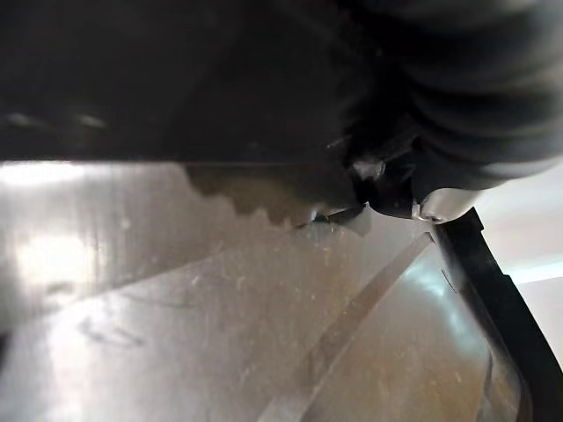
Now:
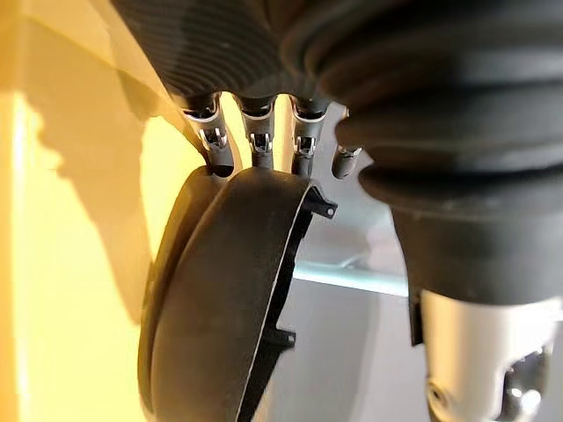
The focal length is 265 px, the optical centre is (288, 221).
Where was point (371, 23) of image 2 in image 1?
on the gripper
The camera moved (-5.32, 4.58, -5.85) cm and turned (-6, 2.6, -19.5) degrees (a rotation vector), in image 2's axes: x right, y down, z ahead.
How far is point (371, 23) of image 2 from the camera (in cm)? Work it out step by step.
Same point in image 1: it moves with the camera, so can't triangulate
Depth ≈ 4.3 cm
